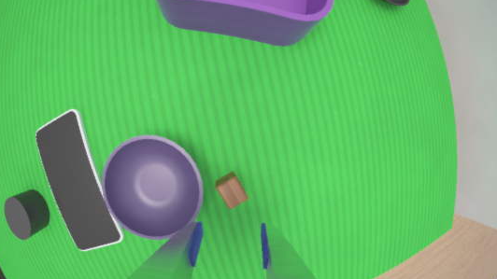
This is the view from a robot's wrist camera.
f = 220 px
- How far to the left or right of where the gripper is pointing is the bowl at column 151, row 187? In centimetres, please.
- left: 7.9 centimeters
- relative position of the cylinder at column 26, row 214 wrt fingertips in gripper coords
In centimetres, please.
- left: 21.6 centimeters, then down: 0.8 centimeters, then back: 0.7 centimeters
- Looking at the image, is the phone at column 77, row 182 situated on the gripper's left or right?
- left
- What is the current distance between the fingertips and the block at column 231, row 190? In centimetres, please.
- 3.9 centimeters
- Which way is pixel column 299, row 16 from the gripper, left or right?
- right
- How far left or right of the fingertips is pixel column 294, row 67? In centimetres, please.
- right: 5.7 centimeters
